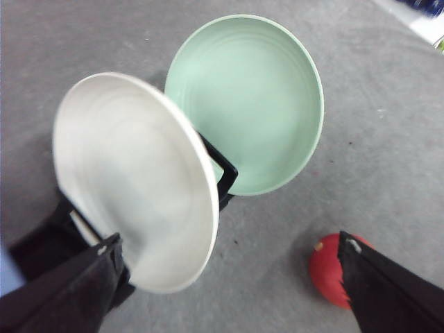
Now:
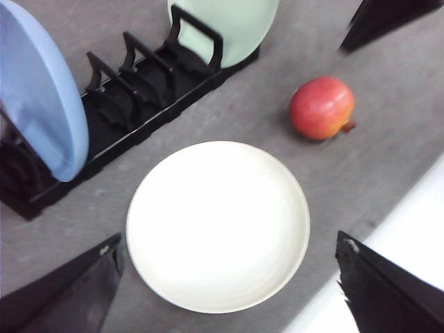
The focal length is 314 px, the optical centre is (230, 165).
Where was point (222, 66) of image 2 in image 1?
[228, 192]
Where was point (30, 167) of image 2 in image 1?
out of view
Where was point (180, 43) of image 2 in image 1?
hidden
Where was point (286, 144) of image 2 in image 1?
[303, 304]
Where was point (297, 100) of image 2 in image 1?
[326, 266]
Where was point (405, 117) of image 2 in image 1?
[424, 265]
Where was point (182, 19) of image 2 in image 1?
hidden
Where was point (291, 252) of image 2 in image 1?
out of view
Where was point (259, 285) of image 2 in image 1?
out of view
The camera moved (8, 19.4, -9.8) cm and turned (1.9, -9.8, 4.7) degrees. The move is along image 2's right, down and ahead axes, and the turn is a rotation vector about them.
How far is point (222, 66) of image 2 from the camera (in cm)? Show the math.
Same point in image 1: (228, 192)
Lens distortion: small
Corrected for the turn = (228, 192) rotated by (-1.9, 9.8, -4.7) degrees = (285, 201)
Disparity in y = 201 − 66 = 135 px
Pixels from centre = 201 − 165 = 36 px
Depth = (focal length × move down − pixels from centre × move ahead) / disparity = (314 × 19.4 − 36 × (-9.8)) / 135 = (6091.6 − (-352.8)) / 135 = 6444.4 / 135 = 47.7 cm
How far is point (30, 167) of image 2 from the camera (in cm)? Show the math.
Same point in image 1: out of view, so can't triangulate
Estimated depth ≈ 38.9 cm
